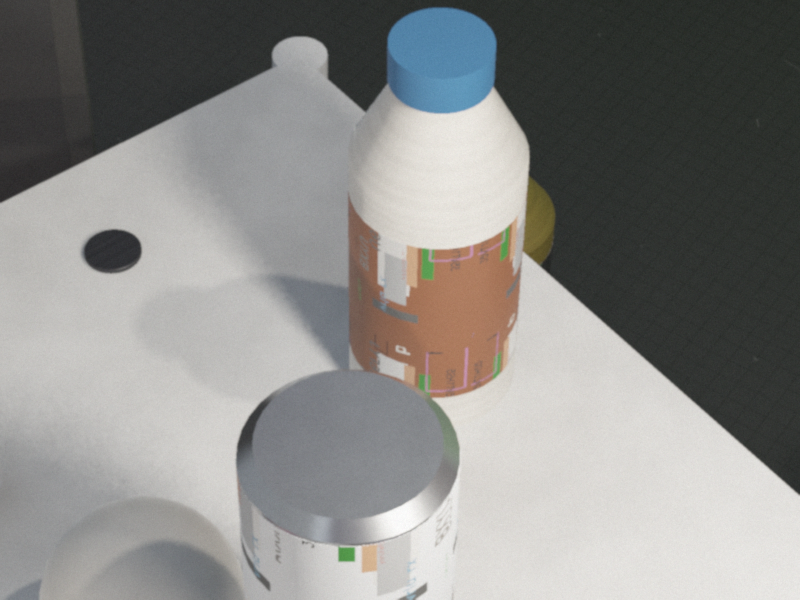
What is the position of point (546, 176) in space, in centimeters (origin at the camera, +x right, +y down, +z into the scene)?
(8.1, -6.8, 125.9)

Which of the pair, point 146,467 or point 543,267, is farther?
point 543,267

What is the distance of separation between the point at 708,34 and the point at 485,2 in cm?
13.4

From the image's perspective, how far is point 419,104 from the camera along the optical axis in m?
0.627

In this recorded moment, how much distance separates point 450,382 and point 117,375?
0.359 ft

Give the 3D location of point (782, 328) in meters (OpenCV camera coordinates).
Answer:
(0.199, 0.015, 1.183)

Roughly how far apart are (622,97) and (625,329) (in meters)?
0.180

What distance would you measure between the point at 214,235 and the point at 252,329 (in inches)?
1.77

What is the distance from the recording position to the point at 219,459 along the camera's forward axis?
701 millimetres

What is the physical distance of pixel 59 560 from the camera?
616 mm

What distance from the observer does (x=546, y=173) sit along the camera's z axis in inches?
49.63

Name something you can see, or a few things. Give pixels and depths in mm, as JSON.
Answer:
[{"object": "bottle", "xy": [438, 218], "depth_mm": 642}]

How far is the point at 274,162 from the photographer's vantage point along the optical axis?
0.791m

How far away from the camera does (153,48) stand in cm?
132.9

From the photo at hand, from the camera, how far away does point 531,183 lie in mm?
1089

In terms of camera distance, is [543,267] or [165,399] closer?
[165,399]

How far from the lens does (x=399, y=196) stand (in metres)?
0.642

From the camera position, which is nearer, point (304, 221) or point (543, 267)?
point (304, 221)
